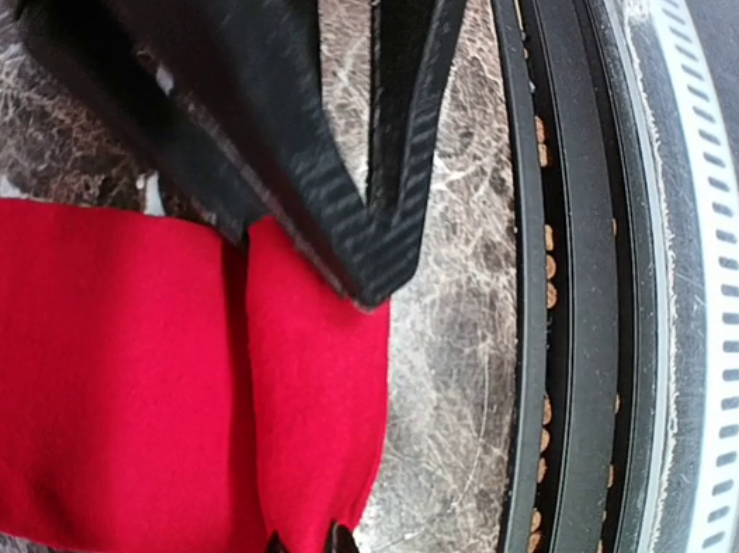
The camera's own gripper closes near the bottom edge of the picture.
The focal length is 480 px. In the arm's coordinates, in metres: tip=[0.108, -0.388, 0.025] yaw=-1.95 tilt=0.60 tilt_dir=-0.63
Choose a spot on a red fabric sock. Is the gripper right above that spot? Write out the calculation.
Red fabric sock: pixel (69, 393)
Where the gripper would land: (302, 526)
Offset right in the image: about -0.051 m
Offset up in the image: about 0.030 m
Image right, in the arm's axes = (cos(yaw), sin(yaw)) = (cos(-1.95), sin(-1.95)) = (-0.370, -0.929)
Image up, in the arm's axes = (-sin(yaw), cos(yaw)) = (0.929, -0.370)
Move = offset right * image right + offset up * image up = -0.051 * (-0.370, -0.929) + 0.030 * (0.929, -0.370) = (0.047, 0.036) m
New position = tip + move = (0.108, -0.388) + (0.047, 0.036) = (0.155, -0.352) m
Distance to move = sqrt(0.047^2 + 0.036^2) = 0.059 m
Lined up (within 0.02 m)? 0.059 >= 0.02, so no
